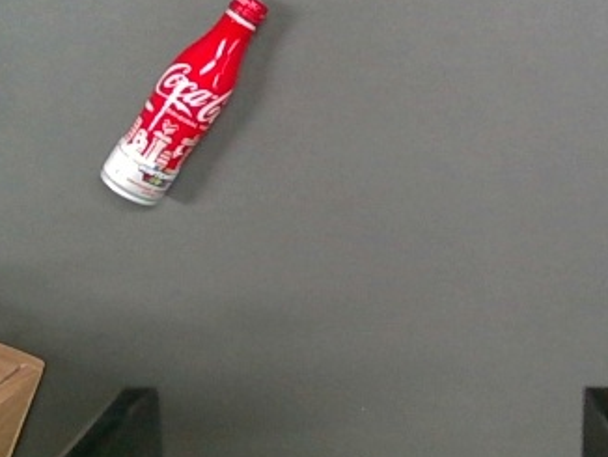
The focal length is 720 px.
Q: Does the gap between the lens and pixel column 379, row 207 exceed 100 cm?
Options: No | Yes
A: No
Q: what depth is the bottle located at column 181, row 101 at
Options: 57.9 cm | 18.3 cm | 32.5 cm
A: 57.9 cm
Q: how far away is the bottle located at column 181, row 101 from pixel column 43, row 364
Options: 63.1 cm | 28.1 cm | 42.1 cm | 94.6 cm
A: 28.1 cm
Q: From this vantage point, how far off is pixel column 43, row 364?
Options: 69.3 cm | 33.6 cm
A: 69.3 cm
